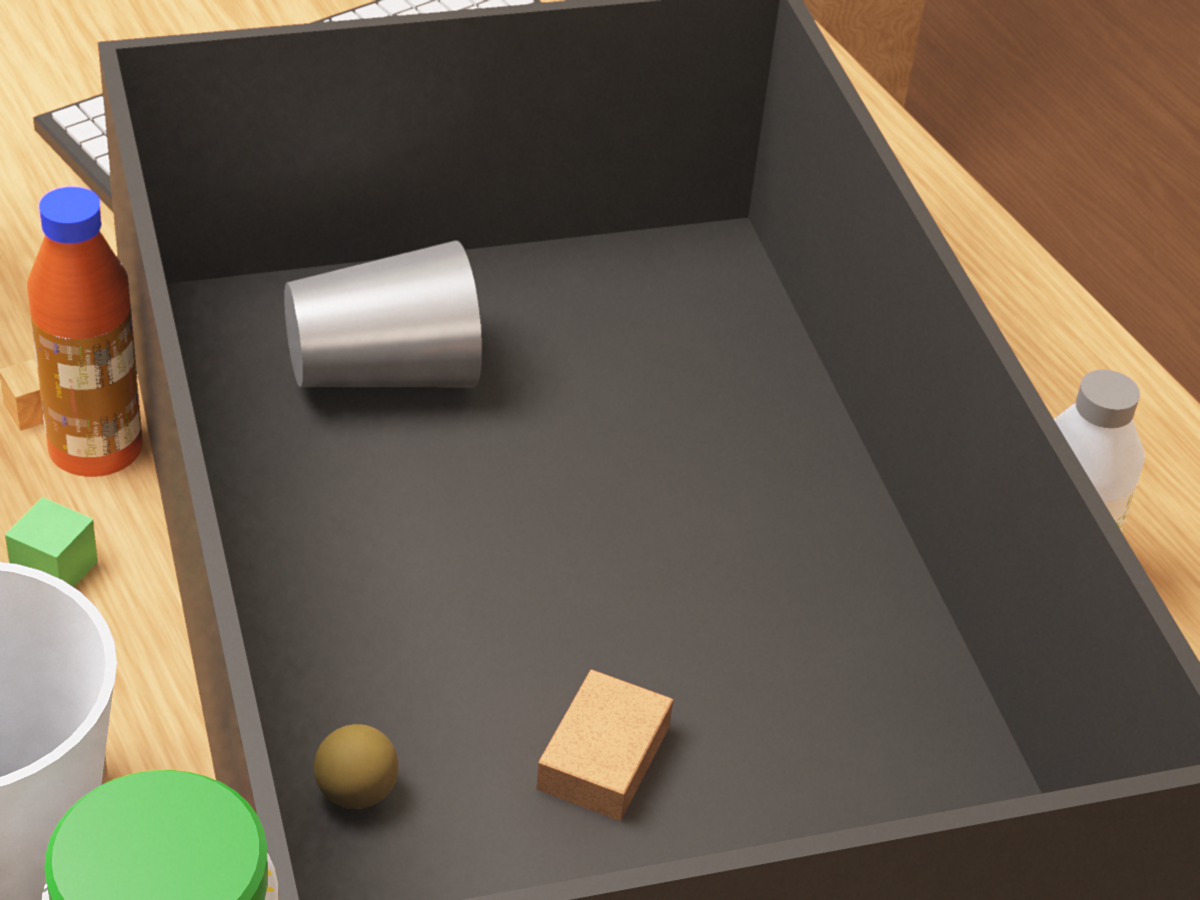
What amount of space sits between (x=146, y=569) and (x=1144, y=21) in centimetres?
217.8

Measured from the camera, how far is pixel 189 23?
62.01 inches

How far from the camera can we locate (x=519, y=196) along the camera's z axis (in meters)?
1.395

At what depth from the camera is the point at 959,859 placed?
921 millimetres

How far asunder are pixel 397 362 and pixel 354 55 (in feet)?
0.582

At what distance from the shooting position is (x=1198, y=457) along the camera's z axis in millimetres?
1327

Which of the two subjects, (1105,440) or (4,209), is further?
(4,209)

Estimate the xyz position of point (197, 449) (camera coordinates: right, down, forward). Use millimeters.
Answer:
(-179, 0, 1029)

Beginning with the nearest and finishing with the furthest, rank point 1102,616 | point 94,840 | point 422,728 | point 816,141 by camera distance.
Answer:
point 94,840, point 1102,616, point 422,728, point 816,141

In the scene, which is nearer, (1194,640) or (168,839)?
(168,839)

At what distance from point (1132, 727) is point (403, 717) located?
1.158 feet

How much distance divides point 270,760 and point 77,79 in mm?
593

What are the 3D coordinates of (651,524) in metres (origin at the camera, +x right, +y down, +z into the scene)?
(0.028, 0.040, 1.251)

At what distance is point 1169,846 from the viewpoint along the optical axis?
0.957 meters

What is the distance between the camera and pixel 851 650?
1.195m

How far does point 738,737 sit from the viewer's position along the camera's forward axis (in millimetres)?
1147

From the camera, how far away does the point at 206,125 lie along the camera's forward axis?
1.300 metres
